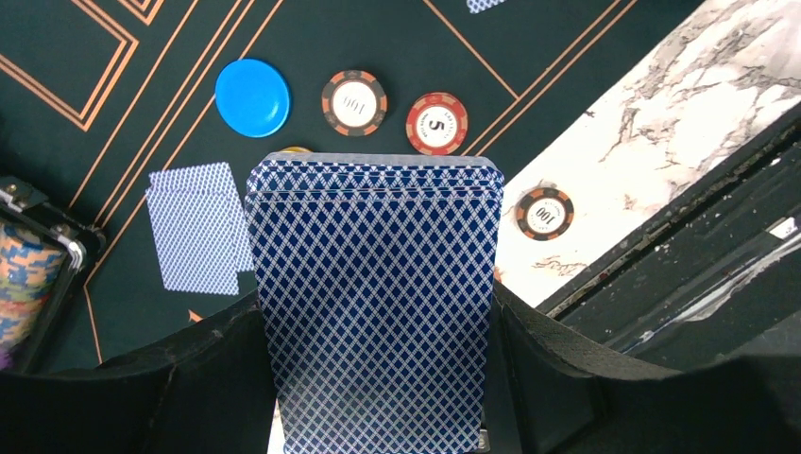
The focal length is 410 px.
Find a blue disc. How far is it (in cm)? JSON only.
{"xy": [251, 90], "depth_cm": 26.8}
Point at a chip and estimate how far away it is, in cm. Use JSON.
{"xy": [354, 96], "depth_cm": 25.0}
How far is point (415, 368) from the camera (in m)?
0.116
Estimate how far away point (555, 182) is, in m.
0.291
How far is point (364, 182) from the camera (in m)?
0.098
